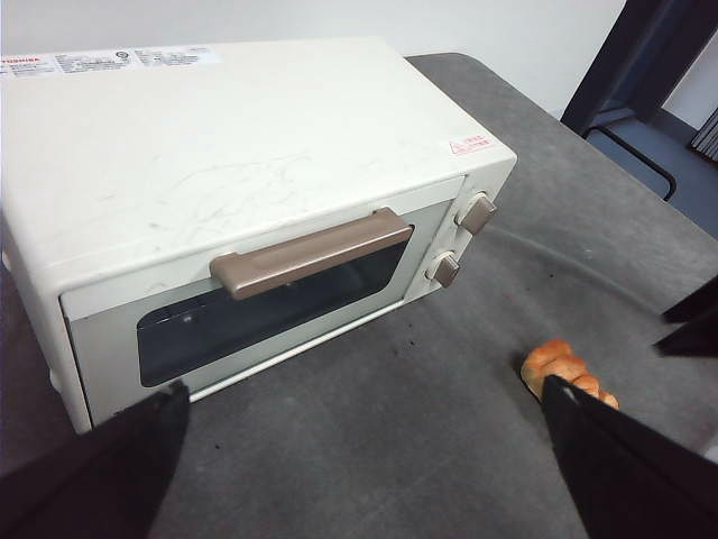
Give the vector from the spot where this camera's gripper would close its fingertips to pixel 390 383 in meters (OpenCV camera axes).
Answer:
(0.021, 0.078, 0.361)

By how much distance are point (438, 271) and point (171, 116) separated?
0.273m

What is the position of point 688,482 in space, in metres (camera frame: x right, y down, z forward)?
(0.047, 0.031, 0.074)

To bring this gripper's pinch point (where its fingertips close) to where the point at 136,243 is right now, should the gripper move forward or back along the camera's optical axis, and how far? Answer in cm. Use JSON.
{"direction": "forward", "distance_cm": 13.8}

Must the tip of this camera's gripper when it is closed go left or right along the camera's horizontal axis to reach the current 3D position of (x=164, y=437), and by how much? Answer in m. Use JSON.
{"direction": "left", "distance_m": 0.045}

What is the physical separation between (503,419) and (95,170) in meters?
0.402

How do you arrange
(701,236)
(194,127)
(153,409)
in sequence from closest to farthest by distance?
(153,409) → (194,127) → (701,236)

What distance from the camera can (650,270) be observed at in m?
0.729

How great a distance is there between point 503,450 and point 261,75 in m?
0.387

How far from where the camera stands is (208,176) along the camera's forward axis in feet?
1.014

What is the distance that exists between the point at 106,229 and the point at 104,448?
7.88 inches

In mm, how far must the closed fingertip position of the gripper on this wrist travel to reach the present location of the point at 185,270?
186

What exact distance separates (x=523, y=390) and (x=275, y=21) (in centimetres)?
64.2

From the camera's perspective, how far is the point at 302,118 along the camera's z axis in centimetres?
37.9

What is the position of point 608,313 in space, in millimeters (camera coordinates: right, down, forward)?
(302, 55, 641)

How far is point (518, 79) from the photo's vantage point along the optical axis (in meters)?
1.326

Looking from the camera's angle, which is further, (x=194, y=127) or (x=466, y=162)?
(x=466, y=162)

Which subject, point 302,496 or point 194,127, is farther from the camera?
point 302,496

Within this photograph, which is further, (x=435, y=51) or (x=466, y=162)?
(x=435, y=51)

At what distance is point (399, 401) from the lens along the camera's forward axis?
47.4 centimetres

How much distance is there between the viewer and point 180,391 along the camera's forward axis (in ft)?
0.396

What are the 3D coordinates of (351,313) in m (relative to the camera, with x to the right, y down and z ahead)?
(-0.014, 0.040, 0.467)

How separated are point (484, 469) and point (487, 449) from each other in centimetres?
2.0

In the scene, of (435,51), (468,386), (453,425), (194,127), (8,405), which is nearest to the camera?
(194,127)

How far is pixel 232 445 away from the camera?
0.406m

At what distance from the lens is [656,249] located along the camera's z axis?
2.530 ft

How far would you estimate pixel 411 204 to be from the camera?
378mm
